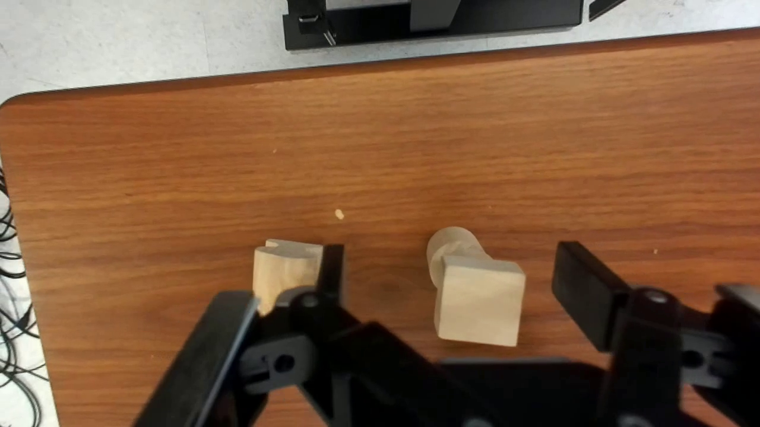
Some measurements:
> Looking at the picture, what's the actual width of the square block near [478, 303]? Give it in cm. A rough figure will do. Digits only.
3
